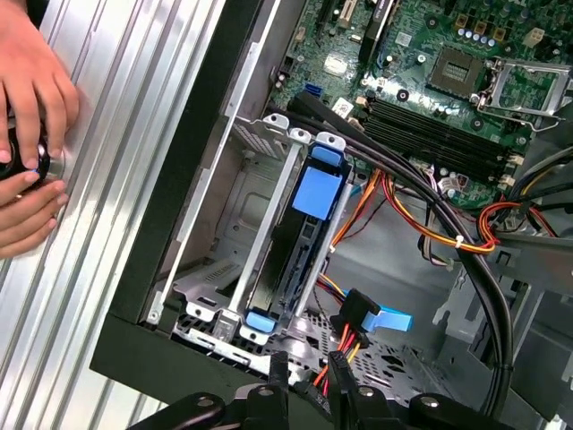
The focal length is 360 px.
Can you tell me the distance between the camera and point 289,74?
13.26 inches

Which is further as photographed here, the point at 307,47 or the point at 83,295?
the point at 83,295

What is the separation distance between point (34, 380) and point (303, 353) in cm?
33.8

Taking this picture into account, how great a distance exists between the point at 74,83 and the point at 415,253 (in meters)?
0.406

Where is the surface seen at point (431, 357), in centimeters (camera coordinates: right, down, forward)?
(14.3, 13.7, 34.7)

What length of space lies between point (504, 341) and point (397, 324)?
10.3 cm

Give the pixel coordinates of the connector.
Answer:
[354,317]

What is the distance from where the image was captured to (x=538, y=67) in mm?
314

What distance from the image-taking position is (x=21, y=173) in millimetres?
344

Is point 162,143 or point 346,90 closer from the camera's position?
point 346,90

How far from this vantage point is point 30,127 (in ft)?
1.094

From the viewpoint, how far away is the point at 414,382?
0.896ft

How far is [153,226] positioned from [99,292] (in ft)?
0.785

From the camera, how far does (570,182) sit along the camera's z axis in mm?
307

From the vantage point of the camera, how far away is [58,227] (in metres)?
0.387

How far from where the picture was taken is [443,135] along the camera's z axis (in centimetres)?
33.0

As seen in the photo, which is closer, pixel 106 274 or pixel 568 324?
pixel 568 324

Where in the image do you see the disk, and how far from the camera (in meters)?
[320,192], 0.205 meters

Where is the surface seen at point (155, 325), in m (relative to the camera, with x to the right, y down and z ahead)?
(-0.076, 0.062, 0.204)
